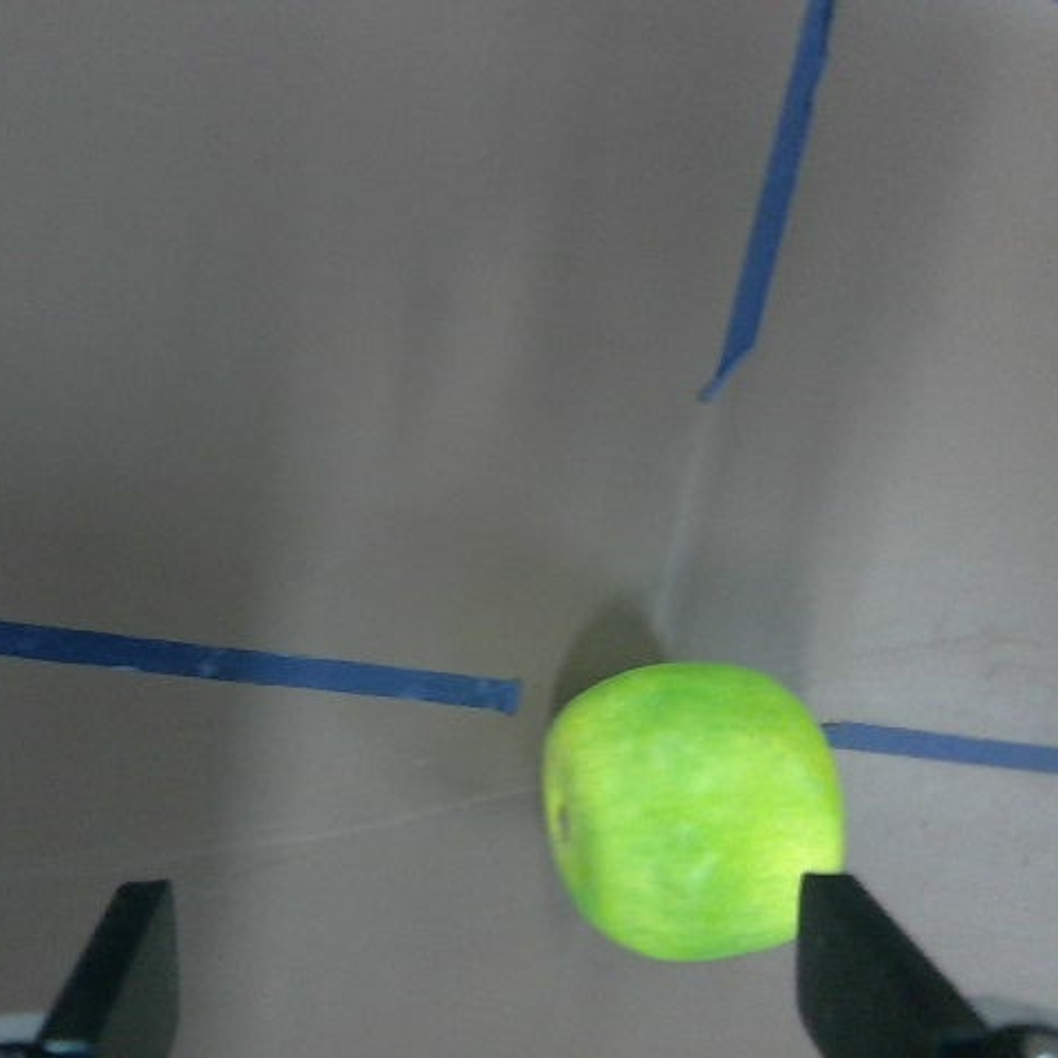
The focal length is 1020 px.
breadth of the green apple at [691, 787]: 74 mm.
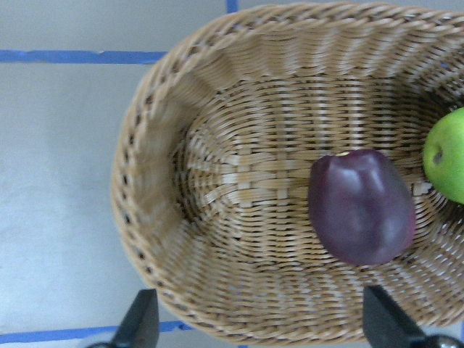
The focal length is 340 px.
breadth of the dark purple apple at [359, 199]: 75 mm.
